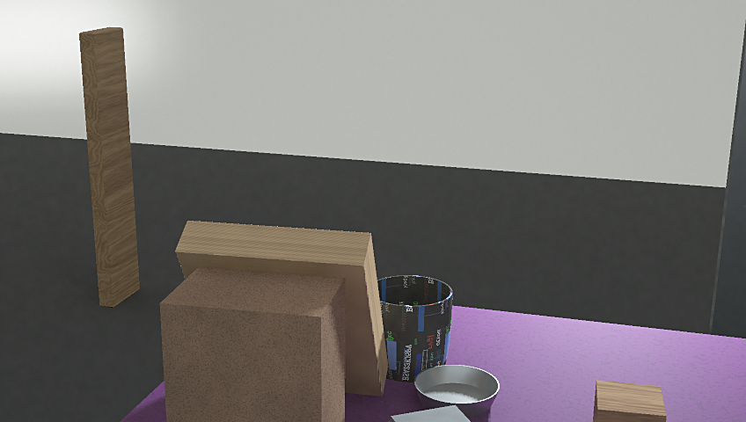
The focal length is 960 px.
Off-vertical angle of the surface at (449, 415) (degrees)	90°
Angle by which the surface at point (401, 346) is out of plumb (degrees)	3°
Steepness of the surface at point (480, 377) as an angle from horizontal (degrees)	71°
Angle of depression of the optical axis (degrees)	17°
